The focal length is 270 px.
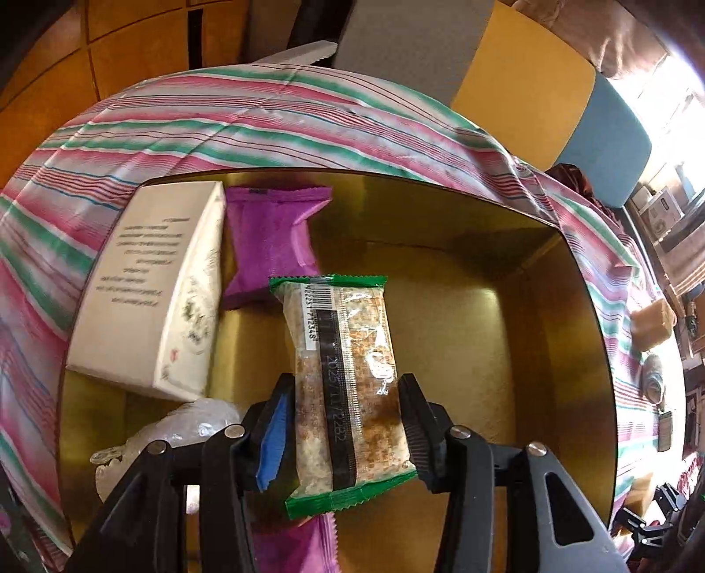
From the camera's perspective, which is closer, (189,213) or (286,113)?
(189,213)

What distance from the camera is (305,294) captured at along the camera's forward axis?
12.3 cm

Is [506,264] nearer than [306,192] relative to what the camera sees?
No

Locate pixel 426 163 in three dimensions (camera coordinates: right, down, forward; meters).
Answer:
(0.075, -0.136, 0.222)

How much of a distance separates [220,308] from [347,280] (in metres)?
0.068

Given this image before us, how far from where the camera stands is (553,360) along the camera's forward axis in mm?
149

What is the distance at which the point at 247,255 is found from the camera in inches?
4.68

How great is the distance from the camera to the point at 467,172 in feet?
0.754

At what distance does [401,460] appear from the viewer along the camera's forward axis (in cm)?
9.8

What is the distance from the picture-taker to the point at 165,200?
9.6 cm

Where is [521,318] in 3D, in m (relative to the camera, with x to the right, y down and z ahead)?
(0.127, 0.007, 0.167)

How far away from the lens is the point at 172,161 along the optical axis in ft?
0.574

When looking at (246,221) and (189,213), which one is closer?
(189,213)

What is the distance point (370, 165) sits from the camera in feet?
0.669

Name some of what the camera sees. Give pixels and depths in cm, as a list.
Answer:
- white carton [150, 287]: 7.9 cm
- purple packet [269, 247]: 11.9 cm
- green-edged snack bar [348, 388]: 10.7 cm
- gold-lined box [507, 309]: 16.7 cm

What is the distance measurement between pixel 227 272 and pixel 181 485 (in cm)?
9.9

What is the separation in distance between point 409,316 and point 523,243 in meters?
0.102

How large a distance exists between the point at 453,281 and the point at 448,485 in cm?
13.0
